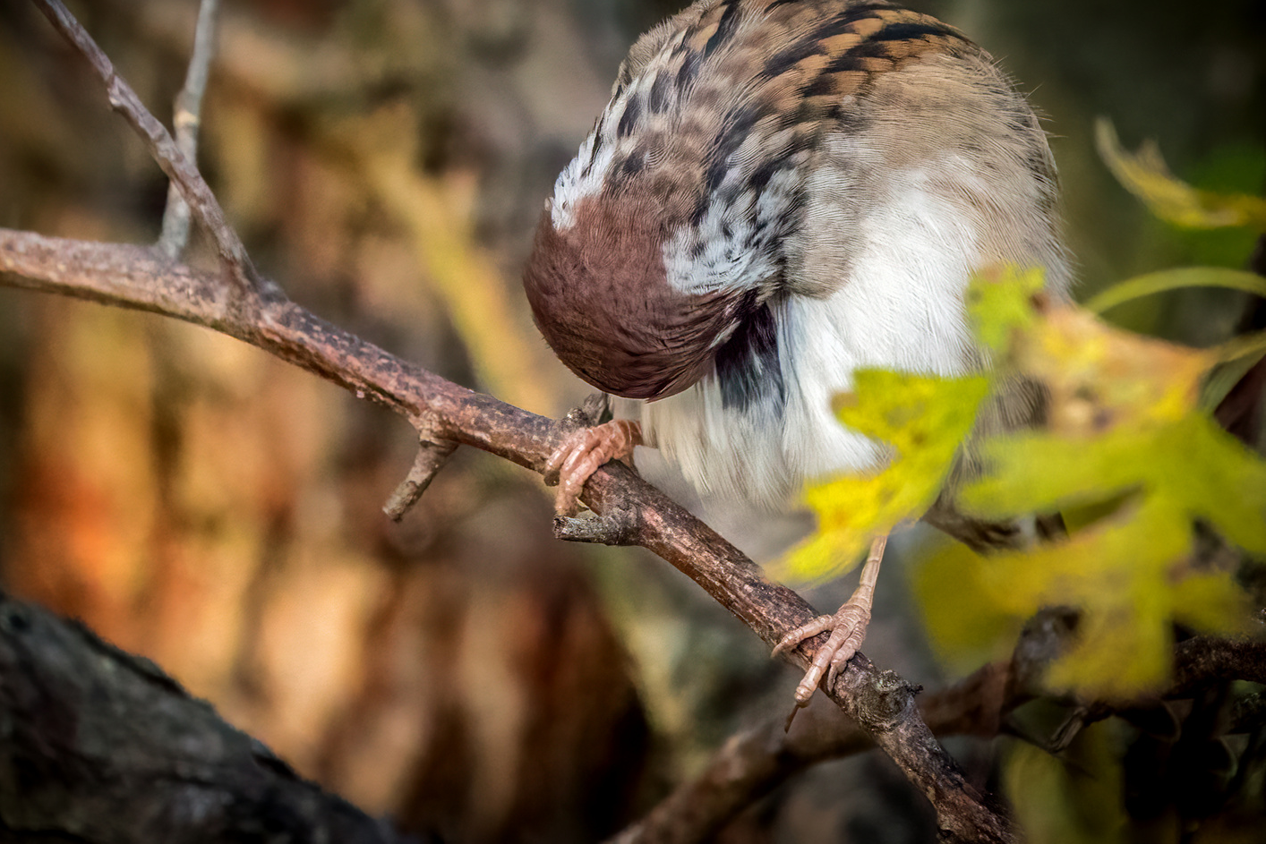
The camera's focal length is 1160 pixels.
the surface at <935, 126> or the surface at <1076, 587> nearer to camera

The surface at <1076, 587>.

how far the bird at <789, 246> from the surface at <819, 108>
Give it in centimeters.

2.0 cm.

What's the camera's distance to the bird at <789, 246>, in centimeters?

15.8 cm.

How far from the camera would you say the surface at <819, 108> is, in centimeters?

16.1 cm.

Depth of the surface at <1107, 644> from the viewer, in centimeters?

9.4 cm.

